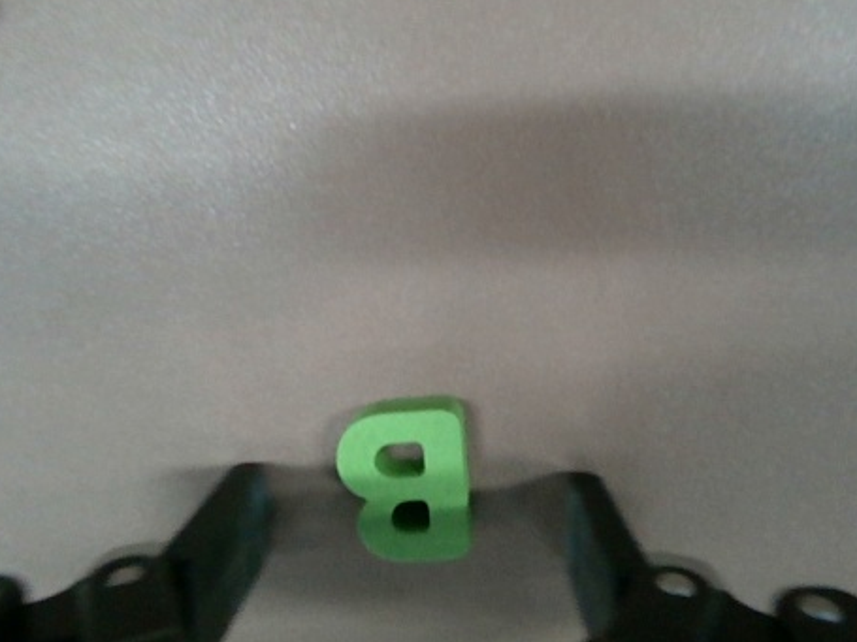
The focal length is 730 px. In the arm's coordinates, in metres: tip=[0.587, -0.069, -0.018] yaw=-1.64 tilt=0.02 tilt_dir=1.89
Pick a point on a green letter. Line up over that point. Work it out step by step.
Green letter: at (415, 518)
Where the gripper would land: (415, 519)
Error right in the picture ≈ 0.001 m
Error up in the picture ≈ 0.008 m
Picture right, in the arm's axes = (cos(yaw), sin(yaw)) = (cos(-1.64), sin(-1.64)) = (-0.069, -0.998)
Picture up, in the arm's axes = (-sin(yaw), cos(yaw)) = (0.998, -0.069)
Move = error right × picture right + error up × picture up = 0.001 × (-0.069, -0.998) + 0.008 × (0.998, -0.069) = (0.008, -0.002) m
New position = tip + move = (0.587, -0.069) + (0.008, -0.002) = (0.595, -0.071) m
Distance to move = √(0.008² + (-0.002)²) = 0.008 m
Already lined up (within 0.02 m)? 0.008 < 0.02, so yes
